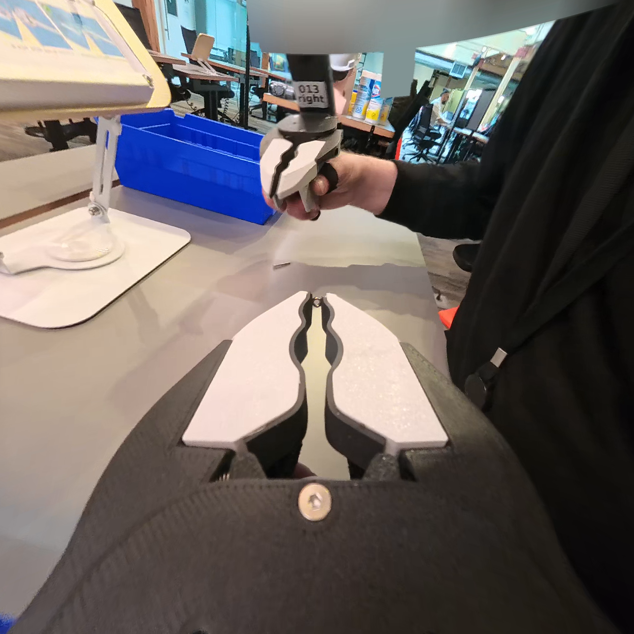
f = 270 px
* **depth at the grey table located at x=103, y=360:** 234mm
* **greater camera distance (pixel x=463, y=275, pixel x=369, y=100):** pixel x=463, y=275
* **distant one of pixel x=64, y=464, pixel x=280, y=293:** pixel x=280, y=293
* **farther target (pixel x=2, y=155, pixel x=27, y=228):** pixel x=2, y=155
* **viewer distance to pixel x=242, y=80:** 3467mm
